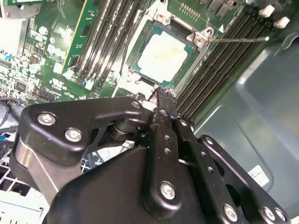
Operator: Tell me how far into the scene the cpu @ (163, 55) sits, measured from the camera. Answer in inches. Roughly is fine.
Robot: Roughly 8in from the viewpoint.
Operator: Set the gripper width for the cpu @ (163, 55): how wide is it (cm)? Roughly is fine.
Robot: It's about 4cm across.
